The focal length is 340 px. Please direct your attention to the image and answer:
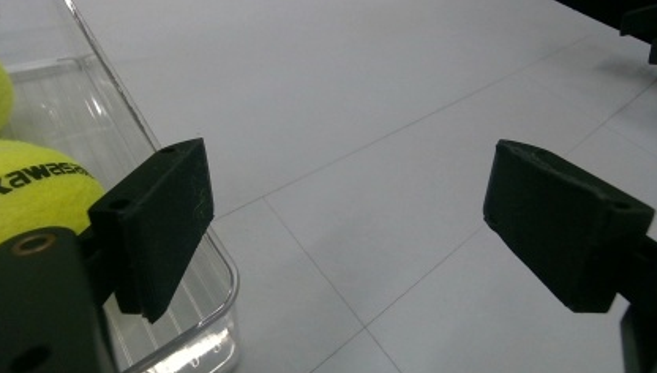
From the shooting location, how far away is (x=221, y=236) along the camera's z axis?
0.18 m

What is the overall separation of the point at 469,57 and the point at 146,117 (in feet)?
1.01

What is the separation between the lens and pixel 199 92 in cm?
25.1

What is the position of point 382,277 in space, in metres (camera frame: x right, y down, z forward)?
(0.029, 0.049, 0.183)

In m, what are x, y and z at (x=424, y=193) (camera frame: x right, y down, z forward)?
(0.063, 0.005, 0.225)

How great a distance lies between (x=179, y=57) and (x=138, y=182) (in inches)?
9.42

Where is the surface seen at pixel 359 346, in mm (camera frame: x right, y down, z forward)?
(14, 75, 160)

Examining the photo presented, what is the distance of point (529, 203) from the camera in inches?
3.30

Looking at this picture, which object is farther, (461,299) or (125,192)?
(461,299)

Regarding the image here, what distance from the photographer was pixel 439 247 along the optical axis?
0.661 feet

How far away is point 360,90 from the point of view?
0.28 m

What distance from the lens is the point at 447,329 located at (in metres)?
0.17

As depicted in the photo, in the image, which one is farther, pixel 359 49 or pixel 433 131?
pixel 359 49

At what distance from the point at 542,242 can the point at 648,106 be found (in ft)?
1.30

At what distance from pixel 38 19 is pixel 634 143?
20.50 inches

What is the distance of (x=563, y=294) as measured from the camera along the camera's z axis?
0.07 metres

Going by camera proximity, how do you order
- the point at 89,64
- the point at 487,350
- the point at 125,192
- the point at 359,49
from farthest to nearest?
the point at 359,49, the point at 89,64, the point at 487,350, the point at 125,192

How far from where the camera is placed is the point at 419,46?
0.35m

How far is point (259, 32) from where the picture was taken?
12.55 inches

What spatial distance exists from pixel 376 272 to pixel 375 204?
1.78 inches

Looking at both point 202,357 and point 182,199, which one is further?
point 202,357

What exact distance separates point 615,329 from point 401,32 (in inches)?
12.19

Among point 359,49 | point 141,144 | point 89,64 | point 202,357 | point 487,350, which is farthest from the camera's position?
point 359,49
